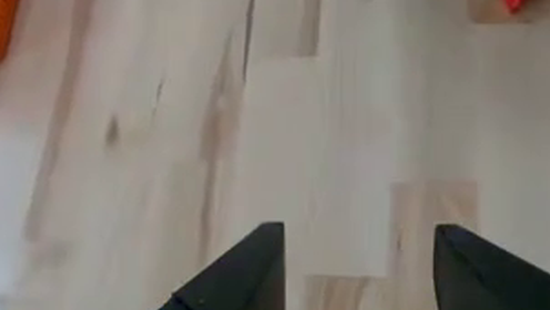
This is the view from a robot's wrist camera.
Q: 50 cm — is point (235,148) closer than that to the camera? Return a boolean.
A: true
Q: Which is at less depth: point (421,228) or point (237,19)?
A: point (421,228)
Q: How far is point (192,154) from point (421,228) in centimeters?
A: about 13.9 cm
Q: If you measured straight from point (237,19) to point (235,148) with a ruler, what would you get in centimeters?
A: about 9.0 cm
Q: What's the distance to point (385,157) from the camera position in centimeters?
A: about 31.1 cm
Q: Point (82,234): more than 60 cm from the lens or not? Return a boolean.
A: false
